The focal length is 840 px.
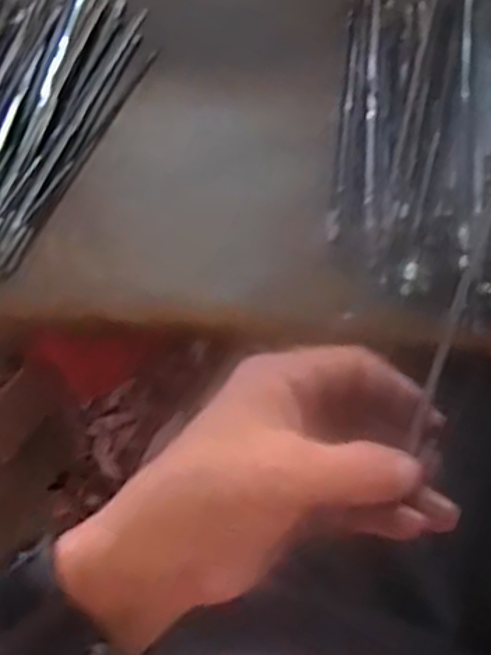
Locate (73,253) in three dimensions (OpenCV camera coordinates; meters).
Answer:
(-0.099, -0.045, 0.507)

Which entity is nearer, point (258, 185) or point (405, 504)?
point (405, 504)

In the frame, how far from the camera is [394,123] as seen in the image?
0.482 metres

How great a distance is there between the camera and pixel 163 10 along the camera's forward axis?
552mm

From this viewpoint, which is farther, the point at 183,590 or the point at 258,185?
the point at 258,185

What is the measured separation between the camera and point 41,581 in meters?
0.326

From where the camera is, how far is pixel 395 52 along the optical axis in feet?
1.636

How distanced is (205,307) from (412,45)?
20.3 cm

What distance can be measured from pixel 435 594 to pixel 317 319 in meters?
0.152

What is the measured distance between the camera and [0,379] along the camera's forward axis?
3.324 feet

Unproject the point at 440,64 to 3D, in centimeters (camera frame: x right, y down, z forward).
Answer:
(11.6, -15.6, 47.8)

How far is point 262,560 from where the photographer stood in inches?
13.35

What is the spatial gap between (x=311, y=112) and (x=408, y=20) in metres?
0.085

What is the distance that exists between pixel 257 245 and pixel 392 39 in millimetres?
156

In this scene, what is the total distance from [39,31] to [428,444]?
0.377m

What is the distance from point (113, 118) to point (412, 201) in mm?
202

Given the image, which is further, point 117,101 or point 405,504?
point 117,101

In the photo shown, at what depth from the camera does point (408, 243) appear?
44.9 cm

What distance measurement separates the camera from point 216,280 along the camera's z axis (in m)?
0.495

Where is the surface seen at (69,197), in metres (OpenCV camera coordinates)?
(-0.105, -0.079, 0.519)

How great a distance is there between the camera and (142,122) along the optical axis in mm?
532
